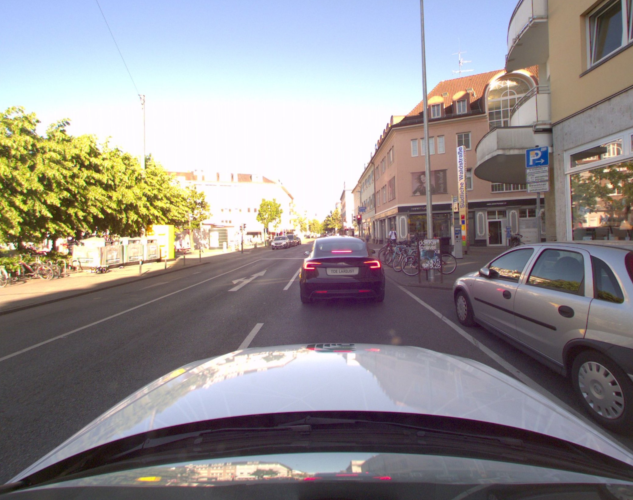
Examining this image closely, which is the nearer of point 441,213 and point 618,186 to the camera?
point 618,186

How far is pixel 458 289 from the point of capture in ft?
16.5

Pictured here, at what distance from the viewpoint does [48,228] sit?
44.0 feet

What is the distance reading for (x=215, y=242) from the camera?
37.2 metres

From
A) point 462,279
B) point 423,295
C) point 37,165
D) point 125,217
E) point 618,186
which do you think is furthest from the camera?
point 125,217

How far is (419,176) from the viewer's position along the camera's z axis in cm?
2601

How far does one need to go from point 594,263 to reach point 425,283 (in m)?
6.02

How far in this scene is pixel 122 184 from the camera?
652 inches

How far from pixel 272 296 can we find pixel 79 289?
7.48 metres

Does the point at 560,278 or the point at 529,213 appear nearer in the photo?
the point at 560,278

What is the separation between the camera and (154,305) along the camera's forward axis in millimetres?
7142

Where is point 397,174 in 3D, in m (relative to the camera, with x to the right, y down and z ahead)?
(7.58, -6.99, 26.74)

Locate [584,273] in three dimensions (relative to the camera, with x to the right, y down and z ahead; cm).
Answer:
(232, 20, 248)

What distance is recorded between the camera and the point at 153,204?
64.8ft

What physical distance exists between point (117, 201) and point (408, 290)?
16.5 metres

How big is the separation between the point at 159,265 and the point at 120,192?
451cm

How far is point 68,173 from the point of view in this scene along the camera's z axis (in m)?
12.7

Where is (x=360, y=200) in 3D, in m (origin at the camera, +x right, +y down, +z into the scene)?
(8.60, -9.52, 55.71)

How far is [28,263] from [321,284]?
13082 mm

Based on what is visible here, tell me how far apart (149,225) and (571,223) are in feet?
73.8

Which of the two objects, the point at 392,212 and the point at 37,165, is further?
the point at 392,212

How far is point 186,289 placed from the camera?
30.2 feet

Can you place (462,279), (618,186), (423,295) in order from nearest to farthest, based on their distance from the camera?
(462,279) → (423,295) → (618,186)
